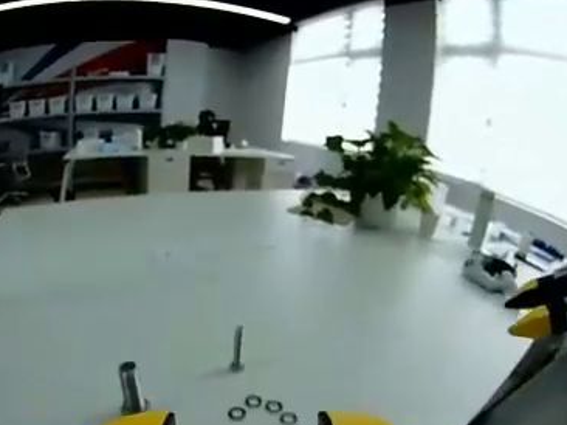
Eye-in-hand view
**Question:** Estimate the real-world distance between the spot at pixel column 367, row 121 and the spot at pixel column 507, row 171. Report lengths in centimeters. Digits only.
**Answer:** 154.7

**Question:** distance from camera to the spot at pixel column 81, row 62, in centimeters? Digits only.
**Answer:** 414.8

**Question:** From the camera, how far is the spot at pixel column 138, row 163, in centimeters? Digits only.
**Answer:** 338.1

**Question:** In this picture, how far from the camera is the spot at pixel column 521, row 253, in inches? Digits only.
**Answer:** 44.1

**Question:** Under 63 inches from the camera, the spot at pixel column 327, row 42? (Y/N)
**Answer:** N

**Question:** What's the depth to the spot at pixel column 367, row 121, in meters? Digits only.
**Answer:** 3.190

